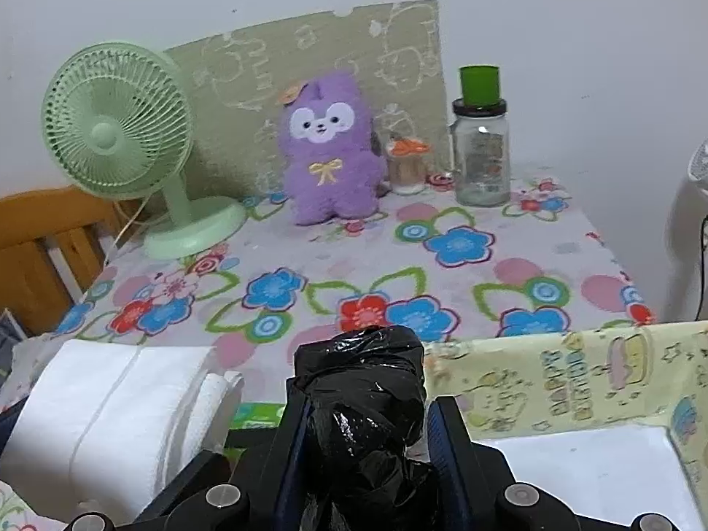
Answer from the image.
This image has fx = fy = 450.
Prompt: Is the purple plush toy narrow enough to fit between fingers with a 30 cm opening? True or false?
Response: True

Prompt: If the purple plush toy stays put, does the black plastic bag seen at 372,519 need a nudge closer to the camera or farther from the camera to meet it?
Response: Farther

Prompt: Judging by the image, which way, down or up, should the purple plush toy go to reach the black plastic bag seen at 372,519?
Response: Down

